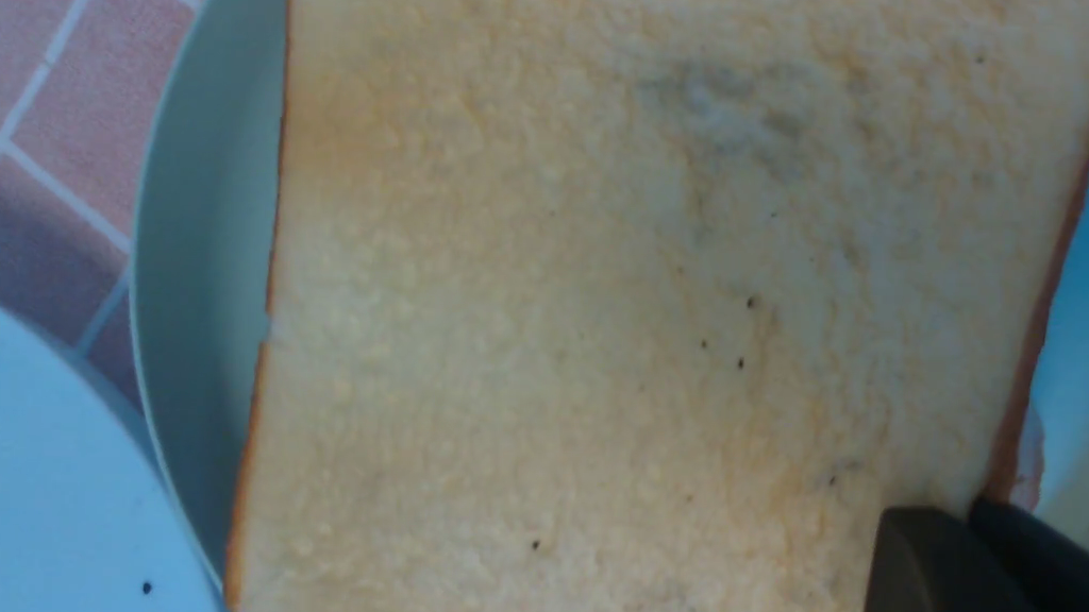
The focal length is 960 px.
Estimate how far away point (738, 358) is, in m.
0.119
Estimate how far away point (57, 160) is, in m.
0.206
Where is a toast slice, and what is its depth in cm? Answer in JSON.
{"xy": [682, 187], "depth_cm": 11.9}
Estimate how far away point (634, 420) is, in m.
0.123
